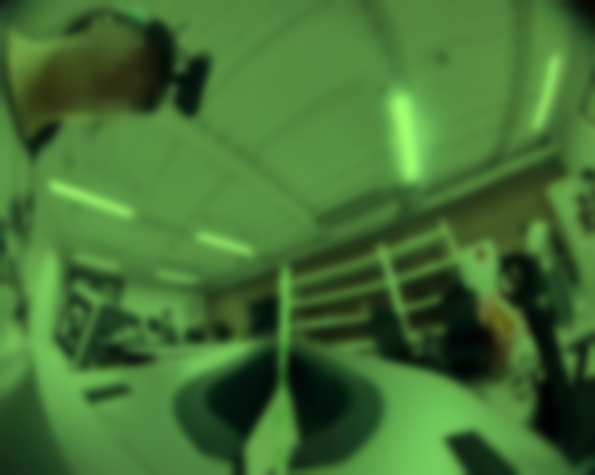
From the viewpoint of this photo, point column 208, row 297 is 4.99 metres away.
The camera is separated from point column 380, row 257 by 2.27 metres.
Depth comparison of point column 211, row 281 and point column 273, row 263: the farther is point column 211, row 281.
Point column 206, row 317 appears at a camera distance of 4.80 metres.
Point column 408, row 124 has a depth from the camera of 1.21 metres.
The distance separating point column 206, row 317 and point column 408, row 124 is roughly 6.55 metres.
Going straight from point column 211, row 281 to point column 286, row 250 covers 2.72 metres.
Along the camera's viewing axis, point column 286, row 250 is 3.82 metres out.
